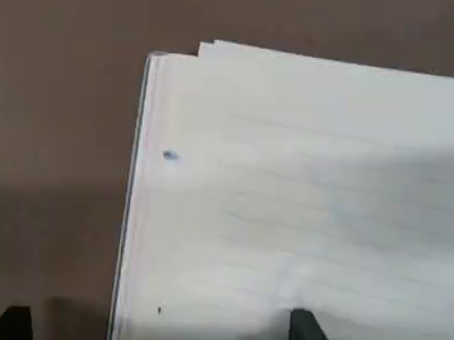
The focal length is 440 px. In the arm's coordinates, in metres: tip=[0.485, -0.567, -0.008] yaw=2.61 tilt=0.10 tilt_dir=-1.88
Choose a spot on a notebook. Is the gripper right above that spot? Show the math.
Notebook: at (371, 197)
Where the gripper would land: (163, 315)
Offset right in the picture ≈ 0.069 m
Offset up in the picture ≈ 0.043 m
Picture right, in the arm's axes = (cos(yaw), sin(yaw)) = (cos(2.61), sin(2.61)) = (-0.862, 0.507)
Picture up, in the arm's axes = (-sin(yaw), cos(yaw)) = (-0.507, -0.862)
Move = offset right × picture right + offset up × picture up = 0.069 × (-0.862, 0.507) + 0.043 × (-0.507, -0.862) = (-0.081, -0.002) m
Goal = tip + move = (0.485, -0.567) + (-0.081, -0.002) = (0.404, -0.569) m
Length of the move = √((-0.081)² + (-0.002)²) = 0.081 m
Lined up (within 0.02 m)? 0.081 ≥ 0.02, so no
